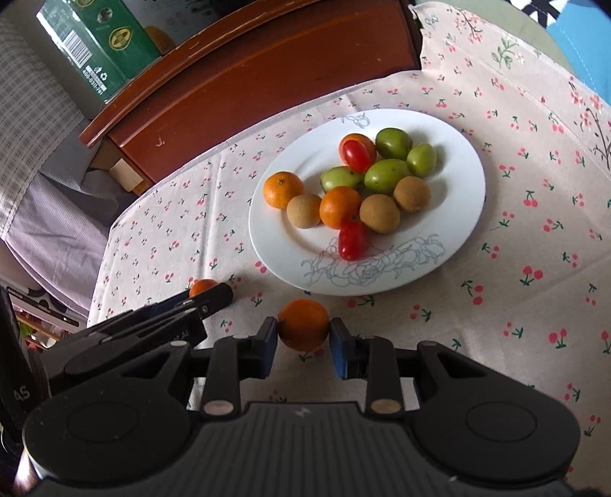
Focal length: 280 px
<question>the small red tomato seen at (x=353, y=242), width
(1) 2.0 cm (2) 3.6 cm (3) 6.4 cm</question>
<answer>1</answer>
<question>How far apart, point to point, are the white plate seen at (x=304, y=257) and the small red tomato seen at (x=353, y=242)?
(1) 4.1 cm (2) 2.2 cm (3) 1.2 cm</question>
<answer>1</answer>
